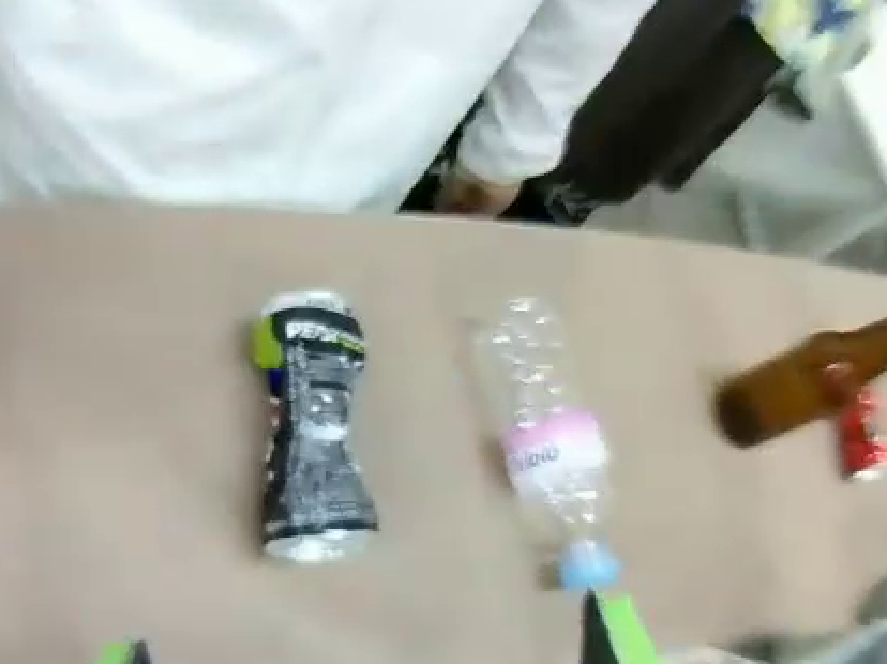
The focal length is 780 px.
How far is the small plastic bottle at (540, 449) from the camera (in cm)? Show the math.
True size ≈ 5.5 cm
Edges: (506, 461), (598, 430)
Apparent size = √((598 − 506)² + (461 − 430)²) = 97 px
Depth = focal length × true size / apparent size = 780 × 5.5 / 97 = 44.2 cm
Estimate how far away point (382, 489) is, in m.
0.428
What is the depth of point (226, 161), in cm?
44.4
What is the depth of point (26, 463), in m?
0.371
